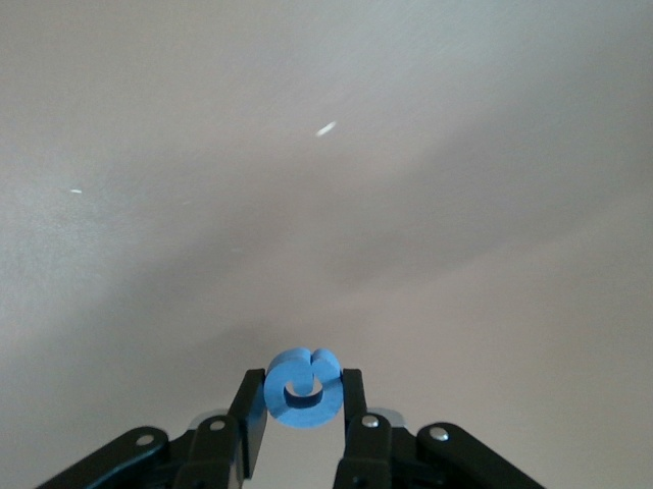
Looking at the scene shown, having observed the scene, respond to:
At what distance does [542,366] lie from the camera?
0.26 m

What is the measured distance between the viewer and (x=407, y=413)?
260 millimetres

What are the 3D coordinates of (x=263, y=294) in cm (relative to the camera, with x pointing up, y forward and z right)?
(-2.8, 22.5, -3.7)

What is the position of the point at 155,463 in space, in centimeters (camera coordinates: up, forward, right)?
(-5.8, 10.4, -4.6)

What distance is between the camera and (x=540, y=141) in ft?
0.70

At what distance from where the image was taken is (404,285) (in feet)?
0.76

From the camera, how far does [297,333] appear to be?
23.4cm

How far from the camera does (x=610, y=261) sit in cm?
23.8

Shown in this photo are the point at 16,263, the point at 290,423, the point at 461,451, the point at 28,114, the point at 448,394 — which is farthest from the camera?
the point at 448,394

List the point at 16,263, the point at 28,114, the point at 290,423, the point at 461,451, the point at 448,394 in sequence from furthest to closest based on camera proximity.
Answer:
1. the point at 448,394
2. the point at 16,263
3. the point at 28,114
4. the point at 290,423
5. the point at 461,451

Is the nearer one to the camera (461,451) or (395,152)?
(461,451)

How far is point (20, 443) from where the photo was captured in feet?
0.80

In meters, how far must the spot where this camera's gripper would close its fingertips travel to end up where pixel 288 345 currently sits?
0.07

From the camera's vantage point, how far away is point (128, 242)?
0.688 feet

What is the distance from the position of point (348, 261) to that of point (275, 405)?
0.10 metres

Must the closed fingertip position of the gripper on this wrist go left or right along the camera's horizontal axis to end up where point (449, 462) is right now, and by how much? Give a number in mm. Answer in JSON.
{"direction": "right", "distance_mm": 40}

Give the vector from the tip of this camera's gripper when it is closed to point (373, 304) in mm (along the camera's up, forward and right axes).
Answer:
(26, 69, 37)

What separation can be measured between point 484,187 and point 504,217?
2.2cm

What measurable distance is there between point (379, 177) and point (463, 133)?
50mm

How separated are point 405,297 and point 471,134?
98 mm

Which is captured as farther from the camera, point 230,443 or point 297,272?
point 297,272

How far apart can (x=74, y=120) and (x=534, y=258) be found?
25.8 centimetres

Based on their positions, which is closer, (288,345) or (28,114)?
(28,114)

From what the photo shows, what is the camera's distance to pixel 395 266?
22.7 cm

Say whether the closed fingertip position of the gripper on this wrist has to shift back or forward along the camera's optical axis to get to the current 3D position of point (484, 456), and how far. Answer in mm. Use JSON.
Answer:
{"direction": "back", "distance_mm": 66}

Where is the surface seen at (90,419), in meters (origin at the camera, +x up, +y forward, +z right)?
(-0.107, 0.241, -0.147)

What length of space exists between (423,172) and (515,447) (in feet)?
0.69
